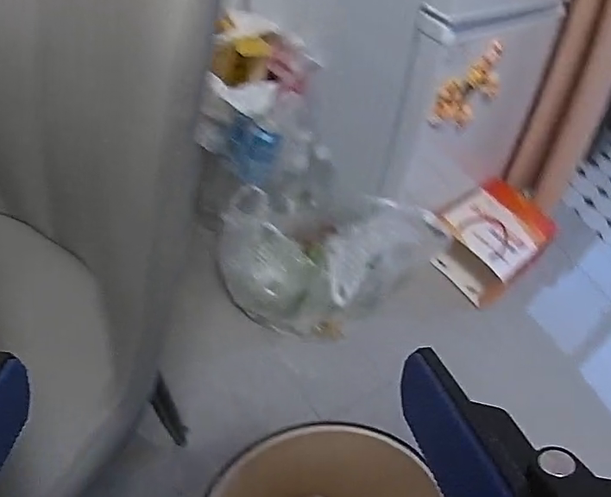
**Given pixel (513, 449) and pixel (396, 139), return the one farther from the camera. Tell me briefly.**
Probably pixel (396, 139).

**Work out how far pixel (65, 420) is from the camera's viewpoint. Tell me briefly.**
Close to 429 mm.

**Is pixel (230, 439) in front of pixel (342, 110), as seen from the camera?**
yes

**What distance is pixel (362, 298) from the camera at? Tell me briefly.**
961 mm, roughly.

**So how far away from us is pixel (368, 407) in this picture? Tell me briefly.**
951 mm from the camera.

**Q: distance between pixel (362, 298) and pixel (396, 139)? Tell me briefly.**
Roughly 292 mm in a straight line.

